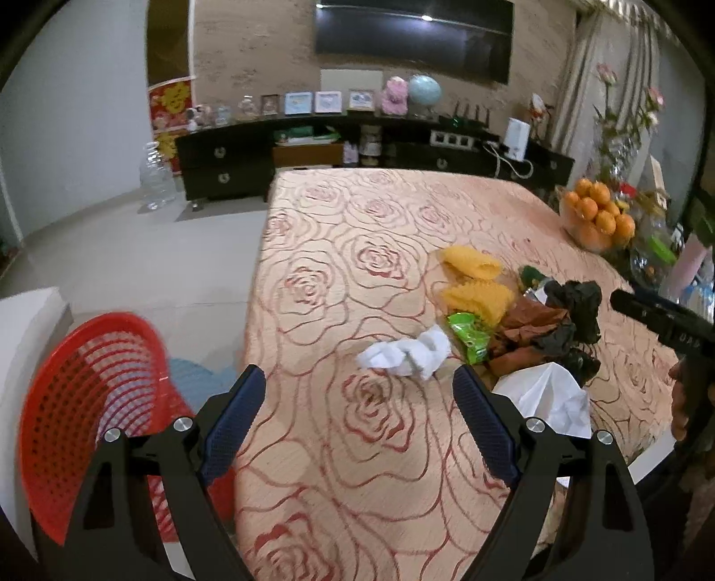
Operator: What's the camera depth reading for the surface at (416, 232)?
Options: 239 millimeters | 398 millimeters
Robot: 398 millimeters
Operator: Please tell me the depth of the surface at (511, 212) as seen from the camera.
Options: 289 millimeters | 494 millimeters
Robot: 494 millimeters
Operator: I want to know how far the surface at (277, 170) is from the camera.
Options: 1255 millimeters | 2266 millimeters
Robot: 1255 millimeters
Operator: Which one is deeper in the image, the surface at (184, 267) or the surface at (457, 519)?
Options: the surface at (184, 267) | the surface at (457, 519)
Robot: the surface at (184, 267)
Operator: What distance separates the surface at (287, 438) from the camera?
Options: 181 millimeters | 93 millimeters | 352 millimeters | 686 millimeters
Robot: 181 millimeters
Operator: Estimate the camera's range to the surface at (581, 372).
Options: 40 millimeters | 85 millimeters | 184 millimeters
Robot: 184 millimeters
